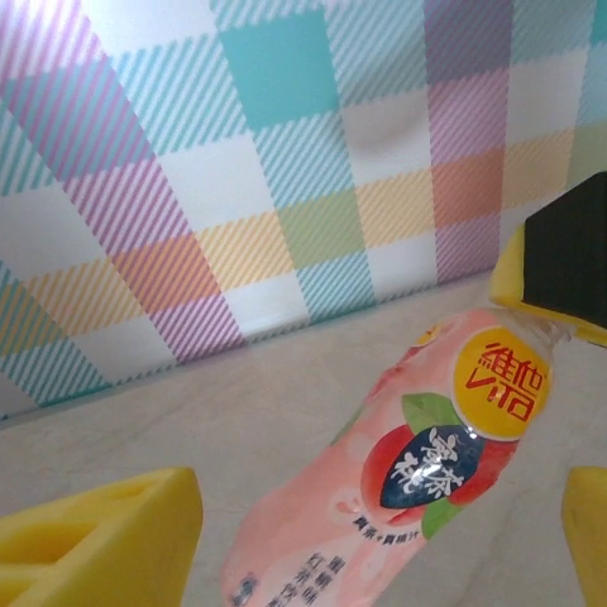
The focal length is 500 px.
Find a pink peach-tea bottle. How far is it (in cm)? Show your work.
Location: (444, 417)
Endpoints: (348, 421), (449, 520)
Apparent size = √((449 − 348)² + (520 − 421)²) = 141 px
True size ≈ 6.1 cm
Depth = focal length × true size / apparent size = 500 × 6.1 / 141 = 21.6 cm
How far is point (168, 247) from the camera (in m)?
0.513
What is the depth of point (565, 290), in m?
0.184
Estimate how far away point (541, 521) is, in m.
0.435
